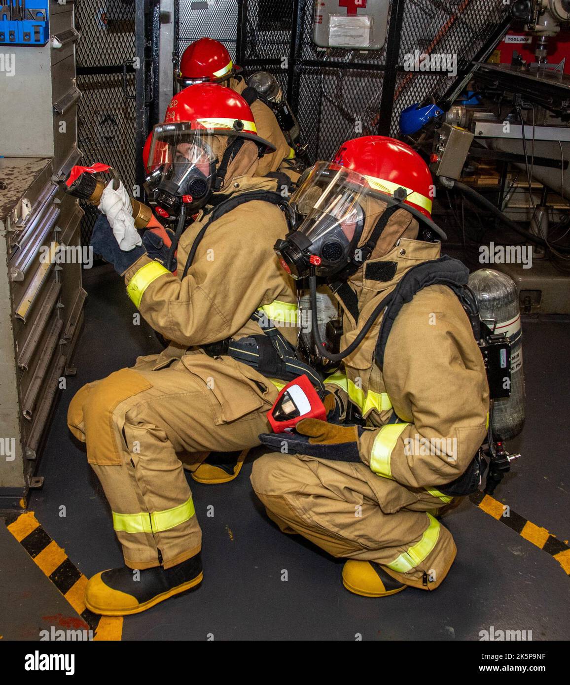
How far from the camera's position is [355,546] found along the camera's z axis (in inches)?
111

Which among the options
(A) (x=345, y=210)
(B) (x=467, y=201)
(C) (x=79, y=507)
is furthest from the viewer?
(B) (x=467, y=201)

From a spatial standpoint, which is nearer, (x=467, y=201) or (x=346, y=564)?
(x=346, y=564)

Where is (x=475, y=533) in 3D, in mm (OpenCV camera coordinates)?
(924, 931, 3312)

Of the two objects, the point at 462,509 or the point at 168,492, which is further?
the point at 462,509

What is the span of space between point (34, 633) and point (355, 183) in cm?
209

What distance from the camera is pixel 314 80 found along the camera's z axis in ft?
22.0

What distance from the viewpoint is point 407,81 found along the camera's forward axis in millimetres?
6598

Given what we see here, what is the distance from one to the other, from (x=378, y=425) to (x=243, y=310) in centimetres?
76

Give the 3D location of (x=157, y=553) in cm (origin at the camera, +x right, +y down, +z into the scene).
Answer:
(-51, 85, 274)

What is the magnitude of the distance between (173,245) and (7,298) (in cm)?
77

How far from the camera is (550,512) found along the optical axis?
11.4ft

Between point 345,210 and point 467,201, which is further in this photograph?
point 467,201

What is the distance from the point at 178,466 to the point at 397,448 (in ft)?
2.93

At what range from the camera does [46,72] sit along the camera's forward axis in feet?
11.8

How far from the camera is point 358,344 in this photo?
104 inches

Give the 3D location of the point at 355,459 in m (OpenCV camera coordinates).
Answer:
(0.28, 0.47, 2.72)

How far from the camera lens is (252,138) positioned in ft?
10.3

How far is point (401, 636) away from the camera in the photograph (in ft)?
8.89

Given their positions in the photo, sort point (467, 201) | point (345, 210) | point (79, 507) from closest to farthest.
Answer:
point (345, 210) → point (79, 507) → point (467, 201)

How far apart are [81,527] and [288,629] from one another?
1091mm

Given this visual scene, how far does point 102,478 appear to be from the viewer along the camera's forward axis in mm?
2732

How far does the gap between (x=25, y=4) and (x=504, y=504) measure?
349cm
